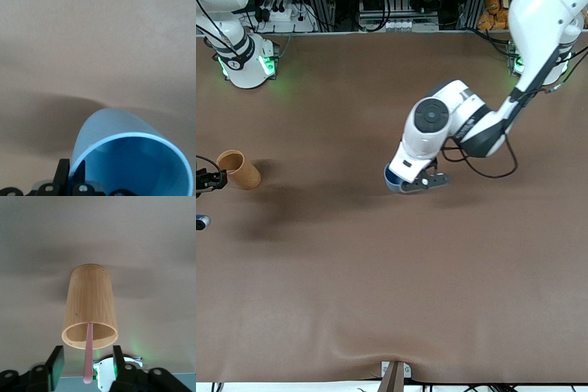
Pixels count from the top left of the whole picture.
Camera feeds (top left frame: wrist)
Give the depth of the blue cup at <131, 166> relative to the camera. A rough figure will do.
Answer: About 21 cm
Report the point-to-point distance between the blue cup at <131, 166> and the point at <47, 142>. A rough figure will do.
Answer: About 11 cm
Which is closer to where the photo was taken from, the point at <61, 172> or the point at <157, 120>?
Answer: The point at <61, 172>
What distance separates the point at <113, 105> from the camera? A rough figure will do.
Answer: About 25 cm
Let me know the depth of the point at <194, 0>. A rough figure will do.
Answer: About 23 cm
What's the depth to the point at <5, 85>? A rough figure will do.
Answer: About 24 cm
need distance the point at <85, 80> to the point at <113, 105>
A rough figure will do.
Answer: About 4 cm
